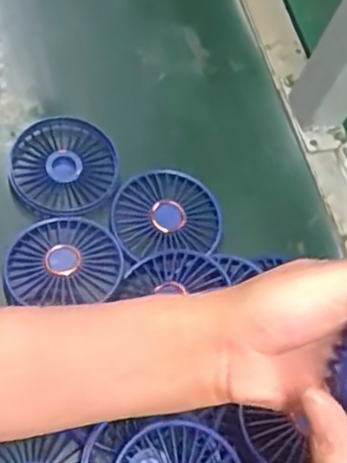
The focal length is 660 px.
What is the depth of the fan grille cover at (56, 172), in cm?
54.6
